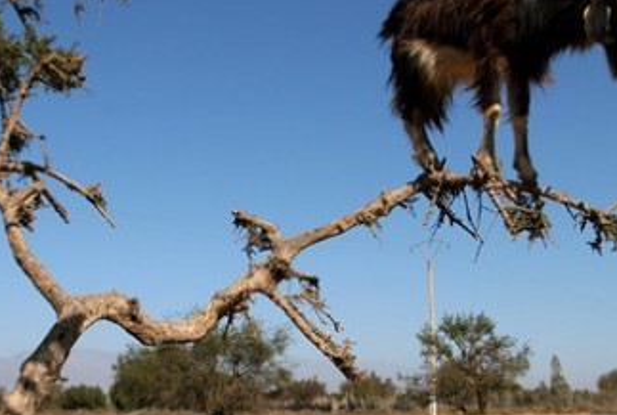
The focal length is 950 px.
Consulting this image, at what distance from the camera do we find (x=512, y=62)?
238 inches

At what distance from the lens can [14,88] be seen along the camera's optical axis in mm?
7315

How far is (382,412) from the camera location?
55.3 meters

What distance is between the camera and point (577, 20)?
5723 millimetres

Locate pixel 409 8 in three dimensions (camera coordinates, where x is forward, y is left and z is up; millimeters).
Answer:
(6586, -694, 1352)

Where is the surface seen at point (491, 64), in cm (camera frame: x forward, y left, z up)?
(606, -116, 90)

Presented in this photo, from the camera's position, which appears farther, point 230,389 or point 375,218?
point 230,389

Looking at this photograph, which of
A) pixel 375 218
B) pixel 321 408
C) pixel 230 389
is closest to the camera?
pixel 375 218

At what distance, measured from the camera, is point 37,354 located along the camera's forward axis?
5.36 m

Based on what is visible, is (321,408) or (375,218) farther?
(321,408)

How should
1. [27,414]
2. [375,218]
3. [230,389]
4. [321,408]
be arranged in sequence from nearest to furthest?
[27,414] → [375,218] → [230,389] → [321,408]

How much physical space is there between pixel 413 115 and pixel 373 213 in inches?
36.3

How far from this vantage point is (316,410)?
55427 mm

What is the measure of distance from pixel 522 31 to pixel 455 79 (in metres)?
0.79

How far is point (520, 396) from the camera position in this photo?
207 ft

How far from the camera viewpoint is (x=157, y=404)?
50.8 meters

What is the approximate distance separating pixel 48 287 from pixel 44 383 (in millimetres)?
792

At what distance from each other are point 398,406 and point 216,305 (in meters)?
56.1

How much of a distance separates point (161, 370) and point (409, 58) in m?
45.5

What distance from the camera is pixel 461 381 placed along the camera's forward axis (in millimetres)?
58257

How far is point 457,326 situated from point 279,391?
590 inches

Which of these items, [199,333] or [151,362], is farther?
[151,362]

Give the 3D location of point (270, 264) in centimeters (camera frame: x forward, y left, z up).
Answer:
(621, 25, -38)
